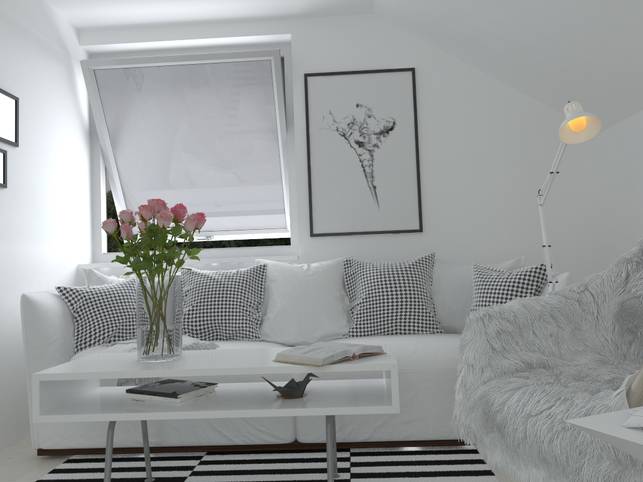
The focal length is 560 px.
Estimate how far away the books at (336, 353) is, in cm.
195.5
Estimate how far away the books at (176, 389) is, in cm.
203.4
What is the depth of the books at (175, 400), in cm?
202.9
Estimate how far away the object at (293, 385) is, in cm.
199.8
